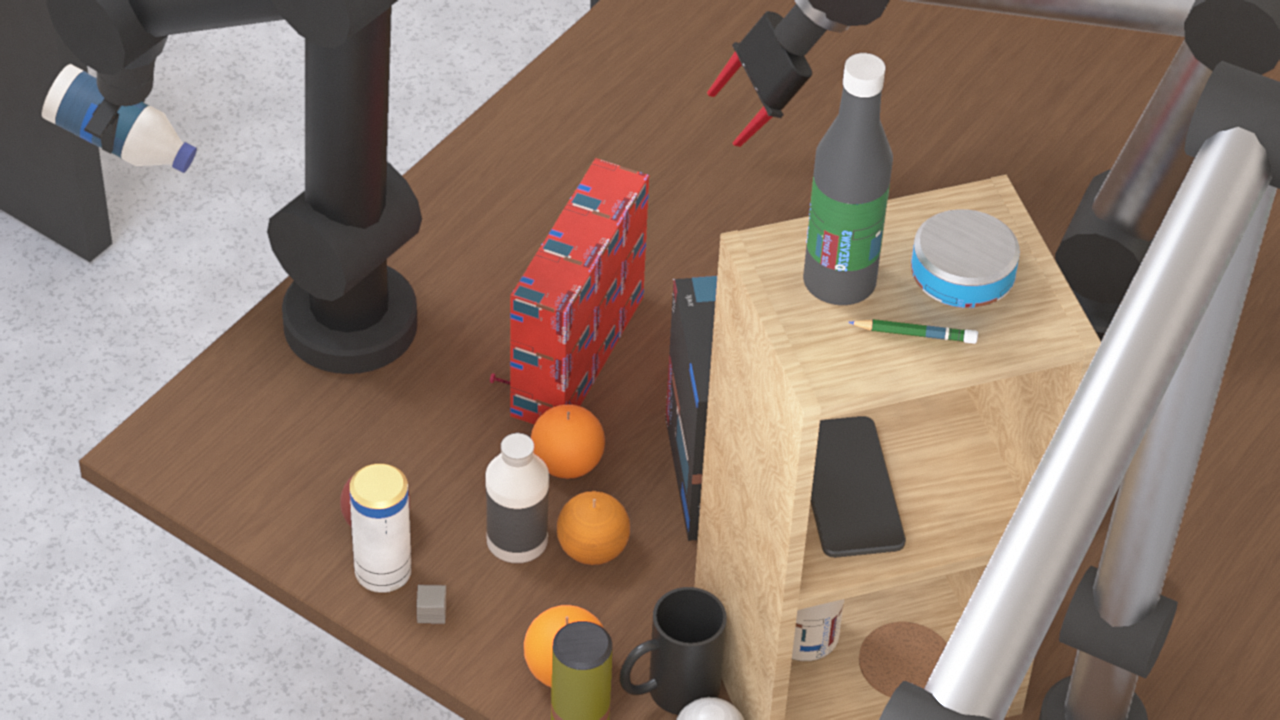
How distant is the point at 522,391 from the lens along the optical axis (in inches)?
115.59

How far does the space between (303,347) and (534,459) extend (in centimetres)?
33.4

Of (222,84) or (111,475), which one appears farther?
(222,84)

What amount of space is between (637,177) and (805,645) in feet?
1.686

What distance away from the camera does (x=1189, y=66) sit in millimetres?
2787

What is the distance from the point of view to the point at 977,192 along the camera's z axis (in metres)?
2.488

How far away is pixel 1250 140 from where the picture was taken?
2.182 m

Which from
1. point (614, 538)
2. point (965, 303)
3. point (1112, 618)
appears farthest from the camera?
point (614, 538)

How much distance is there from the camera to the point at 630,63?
3326 mm

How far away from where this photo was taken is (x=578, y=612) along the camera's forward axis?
2.727 metres

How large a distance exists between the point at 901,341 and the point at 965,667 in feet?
1.406

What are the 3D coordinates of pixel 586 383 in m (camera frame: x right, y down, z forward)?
(-0.053, 0.023, 2.979)

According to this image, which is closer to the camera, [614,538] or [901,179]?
[614,538]

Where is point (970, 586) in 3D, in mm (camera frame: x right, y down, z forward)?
(307, 210, 2773)

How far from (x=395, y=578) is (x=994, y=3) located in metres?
0.797

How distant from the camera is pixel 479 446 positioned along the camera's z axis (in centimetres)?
294.5

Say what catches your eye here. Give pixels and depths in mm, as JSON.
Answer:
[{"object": "coaster", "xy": [900, 655], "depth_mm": 2768}, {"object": "block", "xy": [431, 604], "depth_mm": 2780}]

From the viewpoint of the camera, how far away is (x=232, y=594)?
3.813m
